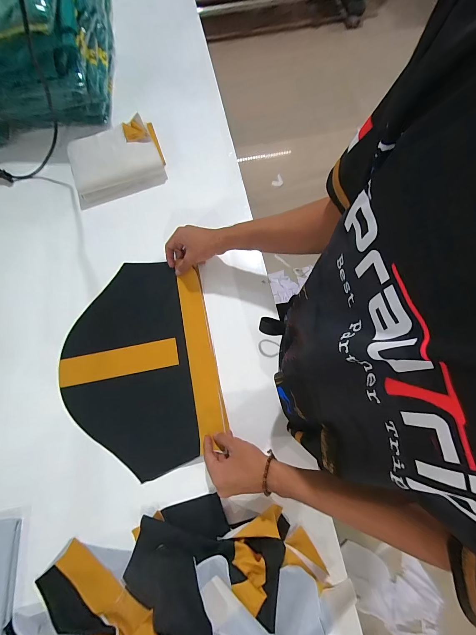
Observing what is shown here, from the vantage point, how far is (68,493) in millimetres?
499

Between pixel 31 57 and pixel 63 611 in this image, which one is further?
pixel 31 57

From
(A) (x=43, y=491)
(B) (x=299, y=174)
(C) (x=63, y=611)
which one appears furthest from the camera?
(B) (x=299, y=174)

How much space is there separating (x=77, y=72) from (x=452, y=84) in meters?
0.79

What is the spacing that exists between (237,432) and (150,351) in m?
0.23

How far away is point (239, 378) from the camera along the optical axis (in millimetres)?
548

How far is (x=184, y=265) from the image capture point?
0.60 m

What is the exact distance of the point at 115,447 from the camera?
1.676 feet

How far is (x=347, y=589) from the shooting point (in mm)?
440

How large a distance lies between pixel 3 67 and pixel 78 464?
84.0cm

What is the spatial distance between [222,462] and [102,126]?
878 mm

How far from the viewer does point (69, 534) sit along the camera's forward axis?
47.5 cm

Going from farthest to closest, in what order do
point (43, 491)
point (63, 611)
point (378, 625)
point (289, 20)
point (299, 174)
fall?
point (289, 20) > point (299, 174) > point (378, 625) > point (43, 491) > point (63, 611)

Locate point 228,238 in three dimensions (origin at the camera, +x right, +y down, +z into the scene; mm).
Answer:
(-17, -144, 523)

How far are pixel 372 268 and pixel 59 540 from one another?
623 millimetres

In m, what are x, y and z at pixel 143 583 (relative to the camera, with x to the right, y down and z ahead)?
(-0.143, 0.401, 0.431)

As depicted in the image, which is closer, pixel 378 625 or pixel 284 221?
pixel 284 221

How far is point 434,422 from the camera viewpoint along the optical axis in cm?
18.9

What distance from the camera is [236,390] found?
0.54m

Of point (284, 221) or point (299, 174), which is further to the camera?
point (299, 174)

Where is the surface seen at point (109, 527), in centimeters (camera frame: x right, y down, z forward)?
(-21.6, 35.2, 47.8)

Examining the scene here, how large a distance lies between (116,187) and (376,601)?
1.65 m

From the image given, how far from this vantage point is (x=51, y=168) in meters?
0.72
